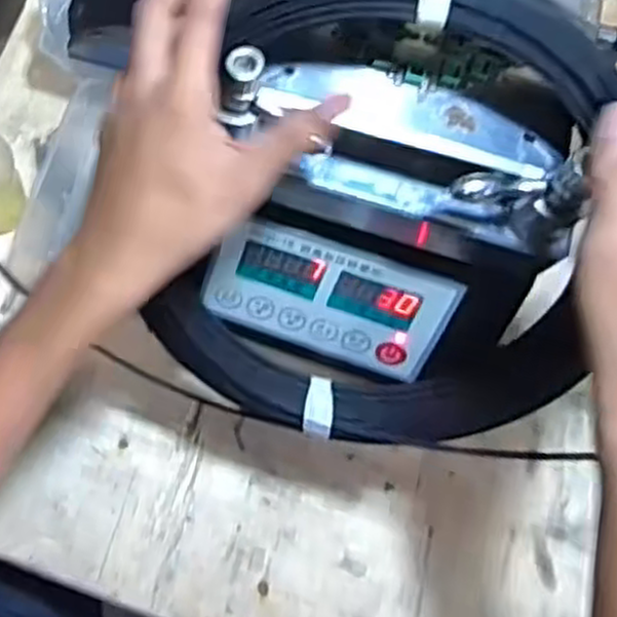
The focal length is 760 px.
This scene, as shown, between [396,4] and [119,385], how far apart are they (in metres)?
0.374

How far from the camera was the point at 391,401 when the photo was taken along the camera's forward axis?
0.538 meters

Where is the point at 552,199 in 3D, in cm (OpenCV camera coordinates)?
(11.9, -5.8, 42.2)

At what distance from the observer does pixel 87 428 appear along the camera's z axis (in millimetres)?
604

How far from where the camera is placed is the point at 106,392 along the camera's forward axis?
0.612m

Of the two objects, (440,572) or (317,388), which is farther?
(440,572)

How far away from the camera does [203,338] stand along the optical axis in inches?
19.96

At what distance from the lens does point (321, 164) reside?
0.441 metres

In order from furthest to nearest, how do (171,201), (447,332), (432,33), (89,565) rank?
(89,565) → (447,332) → (432,33) → (171,201)

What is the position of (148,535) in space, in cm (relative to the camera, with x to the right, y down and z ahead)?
(-12.5, 17.0, 59.5)

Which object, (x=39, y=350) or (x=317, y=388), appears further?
(x=317, y=388)

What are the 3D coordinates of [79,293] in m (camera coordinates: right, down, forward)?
(-0.112, -0.007, 0.362)

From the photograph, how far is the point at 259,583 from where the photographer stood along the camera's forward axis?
0.604 metres

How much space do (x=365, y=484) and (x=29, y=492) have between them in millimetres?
261

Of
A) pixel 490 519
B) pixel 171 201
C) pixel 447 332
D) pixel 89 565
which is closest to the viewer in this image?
pixel 171 201

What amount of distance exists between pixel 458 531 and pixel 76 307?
0.389 meters

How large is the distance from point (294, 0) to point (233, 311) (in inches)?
8.73

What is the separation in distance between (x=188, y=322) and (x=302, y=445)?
7.10 inches

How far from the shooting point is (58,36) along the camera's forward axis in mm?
622

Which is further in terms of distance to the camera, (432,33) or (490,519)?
(490,519)

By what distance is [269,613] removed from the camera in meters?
0.600

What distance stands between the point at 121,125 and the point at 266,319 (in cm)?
20.2

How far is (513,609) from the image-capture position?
642 millimetres
